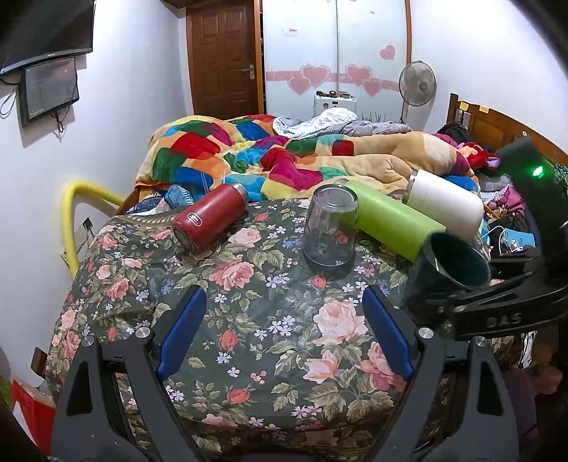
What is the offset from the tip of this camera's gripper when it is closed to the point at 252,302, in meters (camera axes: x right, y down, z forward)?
(-0.037, 0.049, 0.107)

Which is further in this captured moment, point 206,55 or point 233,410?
point 206,55

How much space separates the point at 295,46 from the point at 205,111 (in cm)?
143.5

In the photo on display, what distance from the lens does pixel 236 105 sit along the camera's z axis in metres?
2.350

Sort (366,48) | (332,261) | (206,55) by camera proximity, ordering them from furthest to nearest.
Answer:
(206,55), (366,48), (332,261)

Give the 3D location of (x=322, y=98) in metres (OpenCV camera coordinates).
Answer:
(0.313, -1.077, 1.567)

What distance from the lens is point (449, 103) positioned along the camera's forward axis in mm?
1108

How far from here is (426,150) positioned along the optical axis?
595mm

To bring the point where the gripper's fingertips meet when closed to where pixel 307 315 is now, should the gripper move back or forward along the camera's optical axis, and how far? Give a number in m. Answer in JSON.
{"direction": "forward", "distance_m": 0.091}

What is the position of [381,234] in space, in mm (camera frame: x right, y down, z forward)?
(127, 7, 268)

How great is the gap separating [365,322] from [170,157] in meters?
0.712

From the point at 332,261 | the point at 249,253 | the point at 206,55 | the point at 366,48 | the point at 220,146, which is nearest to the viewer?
the point at 332,261

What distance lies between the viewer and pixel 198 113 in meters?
2.376

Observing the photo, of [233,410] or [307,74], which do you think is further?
[307,74]

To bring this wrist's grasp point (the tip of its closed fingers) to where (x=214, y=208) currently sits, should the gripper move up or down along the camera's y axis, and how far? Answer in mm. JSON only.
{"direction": "up", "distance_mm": 64}

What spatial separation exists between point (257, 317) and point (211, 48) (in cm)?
290.5

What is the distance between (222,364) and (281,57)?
7.265ft

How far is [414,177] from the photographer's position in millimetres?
292

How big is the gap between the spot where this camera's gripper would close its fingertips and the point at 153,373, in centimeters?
9.2

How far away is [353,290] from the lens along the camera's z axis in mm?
242

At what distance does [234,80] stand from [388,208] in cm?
267.8

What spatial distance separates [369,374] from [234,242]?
24.6 centimetres

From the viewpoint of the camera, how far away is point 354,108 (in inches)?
62.09

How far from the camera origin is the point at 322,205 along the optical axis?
9.21 inches

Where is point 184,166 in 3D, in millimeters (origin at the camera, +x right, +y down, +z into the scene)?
(-310, -192, 602)

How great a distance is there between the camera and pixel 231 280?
262 millimetres

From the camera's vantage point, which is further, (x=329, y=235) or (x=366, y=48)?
(x=366, y=48)
